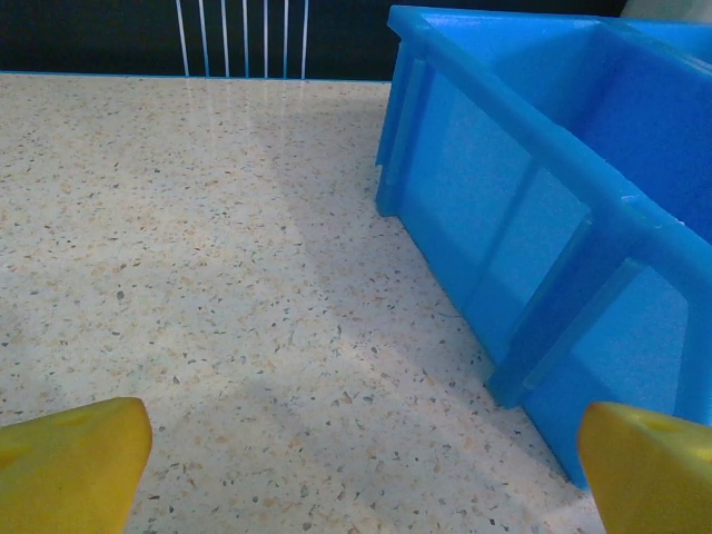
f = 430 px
(1) What's the depth of the point at <676, 439> in this frame? (Unit: centimeters)
Solution: ~7.1cm.
(2) Are the camera and the point at <555, 401> separated by more than 7.3cm?
Solution: Yes.
(3) what's the gap in depth from the point at <661, 438> to the point at <684, 324>
(Unit: centimeters)
Solution: ~4.6cm.
(4) Camera-to-point at <632, 314> range? (Unit: centimeters)
Solution: ~13.1cm.
(5) Depth estimate for the point at <626, 453>, please. (Unit: centimeters)
Solution: ~7.7cm.
(6) How far is the point at <236, 175> from where the picture was taken? (Unit: centimeters)
Solution: ~29.2cm.
(7) How much distance lies between the point at <661, 438> and the point at <684, 324>, point to point? (Unit: centimeters)
Solution: ~6.2cm.
